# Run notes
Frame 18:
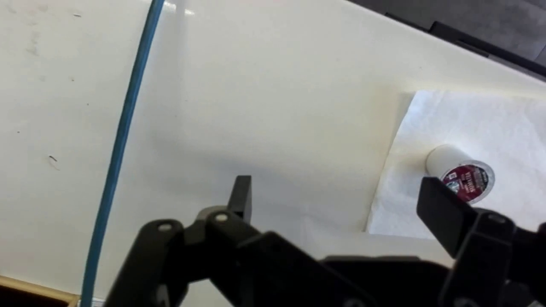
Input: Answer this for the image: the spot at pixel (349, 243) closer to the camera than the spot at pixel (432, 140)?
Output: No
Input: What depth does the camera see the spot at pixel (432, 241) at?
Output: 0.373m
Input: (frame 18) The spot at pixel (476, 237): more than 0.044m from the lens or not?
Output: Yes
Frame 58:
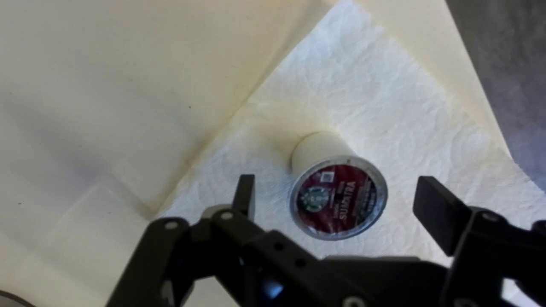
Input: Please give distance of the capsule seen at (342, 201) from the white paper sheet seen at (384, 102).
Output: 0.065m
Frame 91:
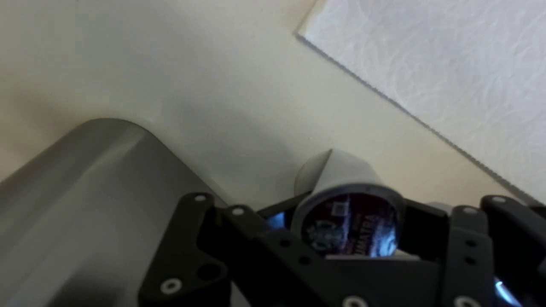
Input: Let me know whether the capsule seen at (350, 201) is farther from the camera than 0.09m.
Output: Yes
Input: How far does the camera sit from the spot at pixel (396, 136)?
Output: 0.212m
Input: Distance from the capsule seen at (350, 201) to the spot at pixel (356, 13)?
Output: 0.109m
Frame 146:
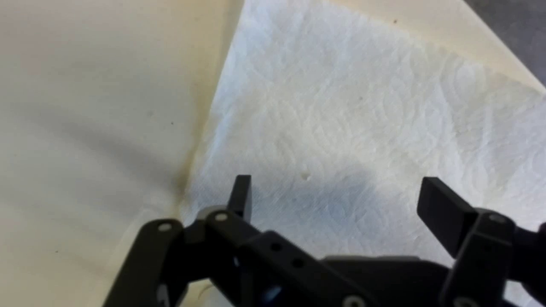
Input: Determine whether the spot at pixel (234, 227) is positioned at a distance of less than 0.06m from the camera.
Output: No
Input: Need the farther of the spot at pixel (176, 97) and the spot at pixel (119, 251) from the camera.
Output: The spot at pixel (119, 251)
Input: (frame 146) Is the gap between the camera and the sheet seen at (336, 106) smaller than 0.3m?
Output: Yes
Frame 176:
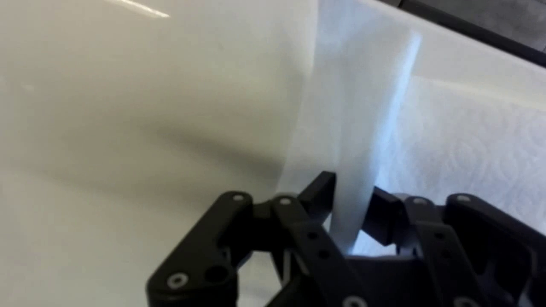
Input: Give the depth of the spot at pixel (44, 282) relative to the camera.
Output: 0.253m
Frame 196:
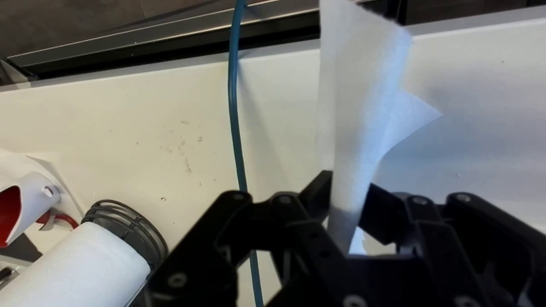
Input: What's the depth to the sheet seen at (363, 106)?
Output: 0.137m
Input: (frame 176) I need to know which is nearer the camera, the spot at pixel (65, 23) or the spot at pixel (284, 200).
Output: The spot at pixel (284, 200)
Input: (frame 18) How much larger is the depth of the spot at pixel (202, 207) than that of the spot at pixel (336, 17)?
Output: 0.101m
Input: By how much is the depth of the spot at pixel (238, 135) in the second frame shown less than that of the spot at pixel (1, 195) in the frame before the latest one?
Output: 0.029m
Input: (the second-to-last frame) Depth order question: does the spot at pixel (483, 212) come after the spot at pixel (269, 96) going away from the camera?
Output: No
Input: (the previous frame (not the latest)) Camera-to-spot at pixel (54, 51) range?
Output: 0.170m
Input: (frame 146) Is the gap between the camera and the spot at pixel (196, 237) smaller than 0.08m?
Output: No
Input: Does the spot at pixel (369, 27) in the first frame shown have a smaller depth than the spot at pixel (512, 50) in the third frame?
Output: No
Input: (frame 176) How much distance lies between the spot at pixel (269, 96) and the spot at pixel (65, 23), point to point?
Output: 0.112m
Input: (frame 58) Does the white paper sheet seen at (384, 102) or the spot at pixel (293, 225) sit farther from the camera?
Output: The spot at pixel (293, 225)
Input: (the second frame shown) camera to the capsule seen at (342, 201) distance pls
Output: 0.163m
